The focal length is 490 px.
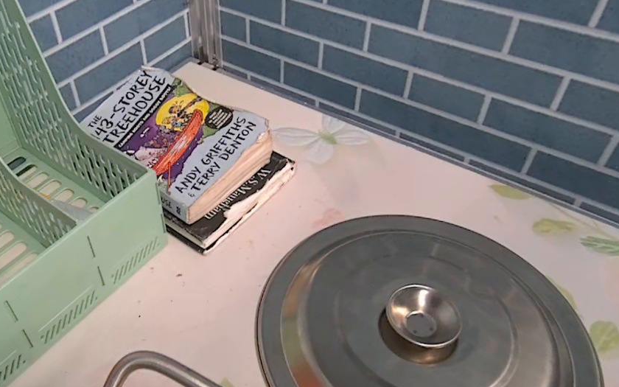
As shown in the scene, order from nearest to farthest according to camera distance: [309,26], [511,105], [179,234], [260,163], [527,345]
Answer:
[527,345]
[179,234]
[260,163]
[511,105]
[309,26]

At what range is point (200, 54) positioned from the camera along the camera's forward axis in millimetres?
766

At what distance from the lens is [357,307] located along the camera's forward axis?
426 mm

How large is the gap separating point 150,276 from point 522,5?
1.429 feet

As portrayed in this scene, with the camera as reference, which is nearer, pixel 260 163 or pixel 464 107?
pixel 260 163

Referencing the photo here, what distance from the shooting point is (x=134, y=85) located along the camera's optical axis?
0.57 metres

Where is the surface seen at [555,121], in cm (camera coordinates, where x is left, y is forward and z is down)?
(-24.8, 59.5, -6.6)

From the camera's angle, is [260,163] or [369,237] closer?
[369,237]

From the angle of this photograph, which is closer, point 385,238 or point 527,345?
point 527,345

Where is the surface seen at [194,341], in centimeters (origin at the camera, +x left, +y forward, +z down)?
(10.0, 40.3, 11.9)

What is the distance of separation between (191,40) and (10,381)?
1.774 feet

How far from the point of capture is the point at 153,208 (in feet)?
1.43

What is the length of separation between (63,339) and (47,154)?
231 millimetres

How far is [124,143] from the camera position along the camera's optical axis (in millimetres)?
517

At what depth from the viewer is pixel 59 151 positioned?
50.7 cm

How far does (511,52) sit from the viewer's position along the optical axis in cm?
57.9

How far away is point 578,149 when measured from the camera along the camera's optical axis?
599 millimetres

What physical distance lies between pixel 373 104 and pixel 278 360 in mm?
392

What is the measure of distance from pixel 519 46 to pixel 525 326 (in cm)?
27.6

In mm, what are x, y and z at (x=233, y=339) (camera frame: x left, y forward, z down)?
(68, 409, 118)

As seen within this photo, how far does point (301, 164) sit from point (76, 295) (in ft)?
0.94

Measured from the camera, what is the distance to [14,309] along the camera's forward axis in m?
0.34

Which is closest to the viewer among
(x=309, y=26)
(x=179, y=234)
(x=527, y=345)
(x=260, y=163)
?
(x=527, y=345)
